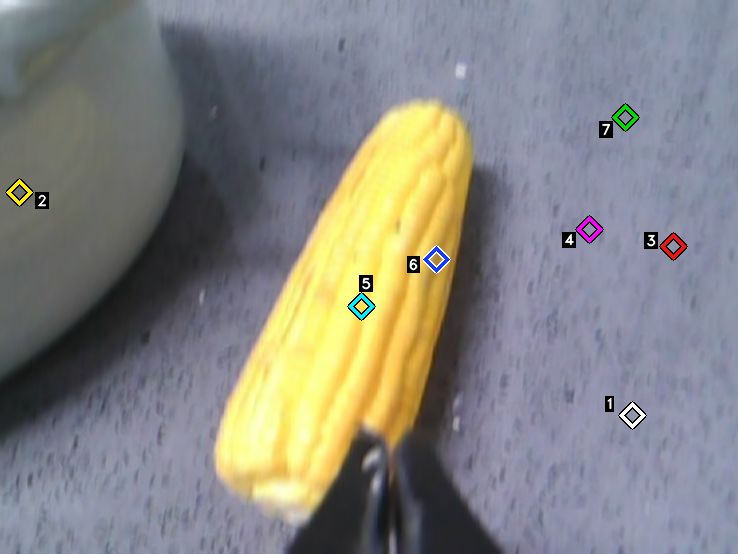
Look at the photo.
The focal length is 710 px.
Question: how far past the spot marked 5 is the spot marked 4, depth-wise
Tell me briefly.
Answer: 7.2 cm, approximately.

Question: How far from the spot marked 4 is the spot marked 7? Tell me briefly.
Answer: approx 7.2 cm

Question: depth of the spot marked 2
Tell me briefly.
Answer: About 20.0 cm.

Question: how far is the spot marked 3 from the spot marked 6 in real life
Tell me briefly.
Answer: Looks like 9.9 cm.

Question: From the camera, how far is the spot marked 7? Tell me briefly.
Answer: Roughly 31.0 cm from the viewpoint.

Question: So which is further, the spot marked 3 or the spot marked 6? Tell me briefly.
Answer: The spot marked 3.

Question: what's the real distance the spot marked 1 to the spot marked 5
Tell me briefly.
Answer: Estimated: 9.2 cm.

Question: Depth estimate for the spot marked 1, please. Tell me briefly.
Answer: Roughly 21.6 cm from the viewpoint.

